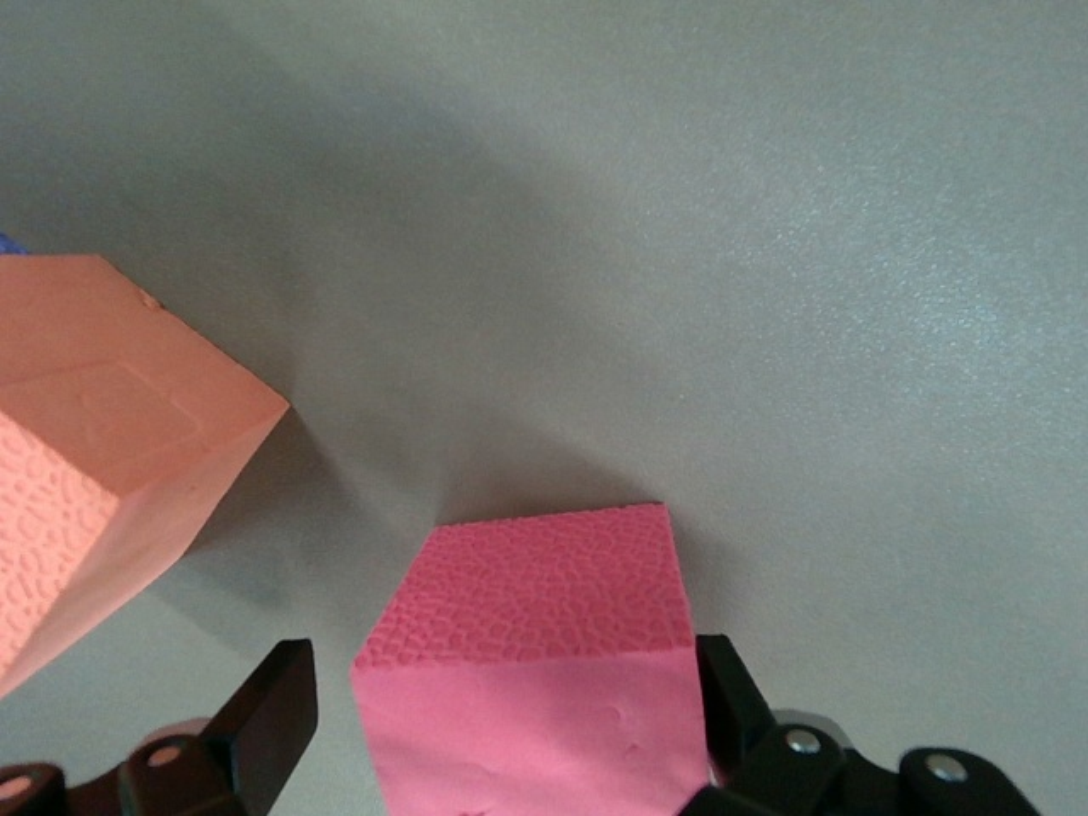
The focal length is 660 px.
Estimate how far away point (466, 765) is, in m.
0.117
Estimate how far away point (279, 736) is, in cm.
12.9
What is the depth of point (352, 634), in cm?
17.8
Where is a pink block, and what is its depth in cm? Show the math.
Location: (527, 675)
Opposite edges: (355, 693), (695, 655)
Span in pixels = √((695 − 355)² + (693 − 655)²) = 342 px
True span ≈ 6.0 cm
Depth = focal length × true span / span in pixels = 660 × 6.0 / 342 = 11.6 cm
